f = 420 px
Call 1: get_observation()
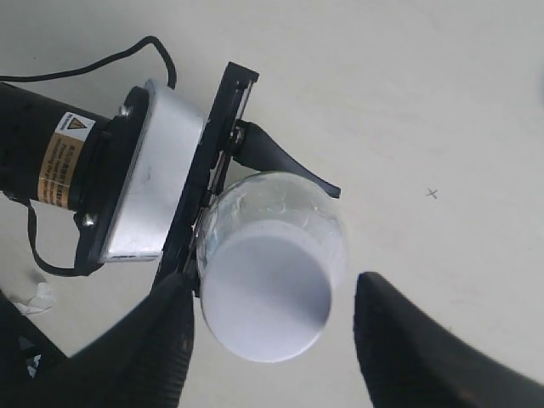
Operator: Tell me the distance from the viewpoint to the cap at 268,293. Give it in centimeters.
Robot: approximately 12.3 centimetres
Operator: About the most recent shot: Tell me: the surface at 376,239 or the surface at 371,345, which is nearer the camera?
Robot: the surface at 371,345
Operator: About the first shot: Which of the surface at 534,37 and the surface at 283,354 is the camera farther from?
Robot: the surface at 534,37
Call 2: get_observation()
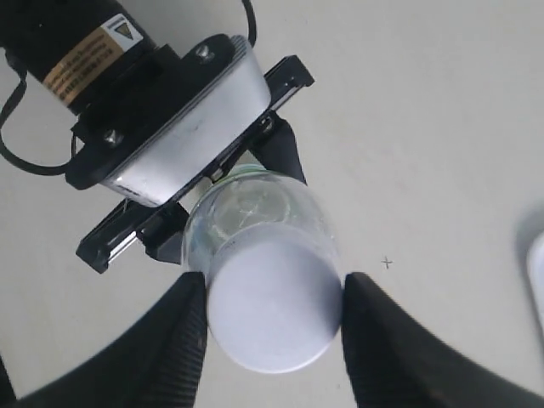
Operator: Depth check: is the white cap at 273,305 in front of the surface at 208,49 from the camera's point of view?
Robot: yep
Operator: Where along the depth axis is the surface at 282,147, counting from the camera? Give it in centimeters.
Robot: approximately 23.6 centimetres
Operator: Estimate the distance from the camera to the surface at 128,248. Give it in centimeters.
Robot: approximately 34.8 centimetres
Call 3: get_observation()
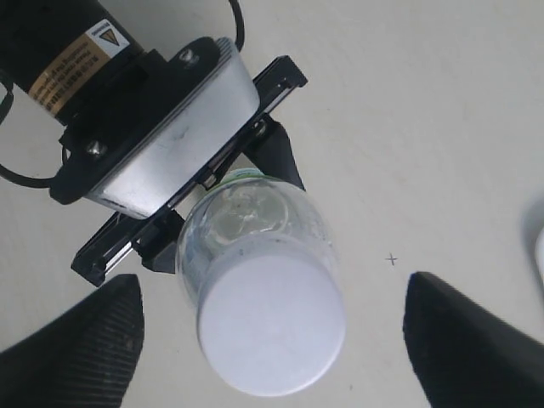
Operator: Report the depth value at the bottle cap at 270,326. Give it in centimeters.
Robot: approximately 11.2 centimetres
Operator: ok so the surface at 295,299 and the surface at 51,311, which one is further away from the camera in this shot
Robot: the surface at 51,311
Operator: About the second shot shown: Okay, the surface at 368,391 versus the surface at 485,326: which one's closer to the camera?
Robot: the surface at 368,391
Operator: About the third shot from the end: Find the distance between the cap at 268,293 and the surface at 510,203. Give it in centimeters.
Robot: approximately 27.3 centimetres
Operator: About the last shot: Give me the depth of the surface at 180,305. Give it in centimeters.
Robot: approximately 34.1 centimetres
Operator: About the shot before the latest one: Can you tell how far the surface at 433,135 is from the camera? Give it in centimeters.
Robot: approximately 35.2 centimetres
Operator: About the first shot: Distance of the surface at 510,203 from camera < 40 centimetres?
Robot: yep
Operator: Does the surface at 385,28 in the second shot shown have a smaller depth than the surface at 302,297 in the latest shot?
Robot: nope
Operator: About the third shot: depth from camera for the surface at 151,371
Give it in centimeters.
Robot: approximately 34.0 centimetres
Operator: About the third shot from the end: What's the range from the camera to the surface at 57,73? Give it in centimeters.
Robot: approximately 39.3 centimetres
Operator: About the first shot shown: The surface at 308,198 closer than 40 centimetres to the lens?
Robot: yep
